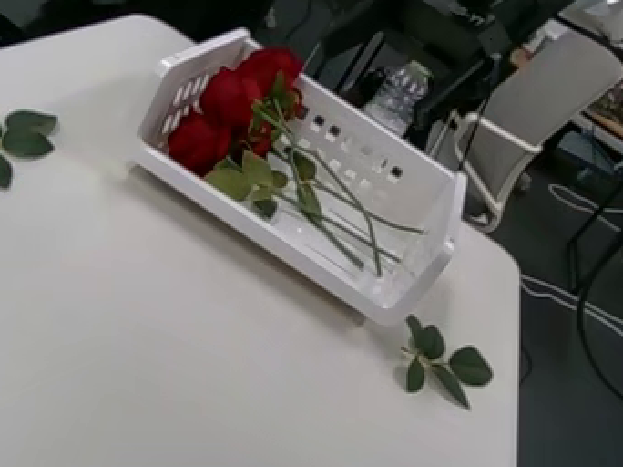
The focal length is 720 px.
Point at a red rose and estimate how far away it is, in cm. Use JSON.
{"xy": [197, 145], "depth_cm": 78.5}
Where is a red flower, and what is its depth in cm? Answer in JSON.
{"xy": [265, 68], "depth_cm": 86.9}
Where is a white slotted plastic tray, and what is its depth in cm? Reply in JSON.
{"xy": [387, 174], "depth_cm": 96.4}
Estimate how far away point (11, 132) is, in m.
0.72
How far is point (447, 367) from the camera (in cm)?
77.7
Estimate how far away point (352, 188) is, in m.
0.97
